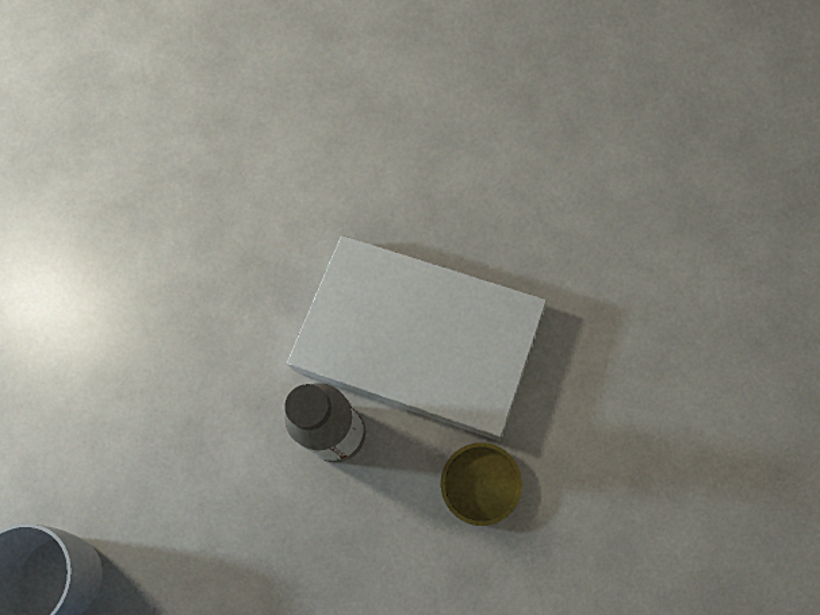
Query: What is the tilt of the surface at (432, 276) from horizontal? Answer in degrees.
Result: 0
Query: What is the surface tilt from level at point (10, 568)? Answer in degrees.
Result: 82
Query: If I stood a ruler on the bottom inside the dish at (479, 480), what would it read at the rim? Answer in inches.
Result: 0.4
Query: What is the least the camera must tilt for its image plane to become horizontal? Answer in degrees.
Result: 19
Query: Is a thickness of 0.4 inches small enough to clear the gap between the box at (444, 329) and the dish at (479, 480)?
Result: no
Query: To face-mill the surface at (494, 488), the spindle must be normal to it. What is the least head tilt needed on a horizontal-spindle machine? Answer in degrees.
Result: 90
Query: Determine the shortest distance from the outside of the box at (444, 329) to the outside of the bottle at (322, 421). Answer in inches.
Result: 0.5
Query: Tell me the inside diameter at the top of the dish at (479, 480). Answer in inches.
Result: 2.3
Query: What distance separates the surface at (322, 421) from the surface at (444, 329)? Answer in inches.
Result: 5.9
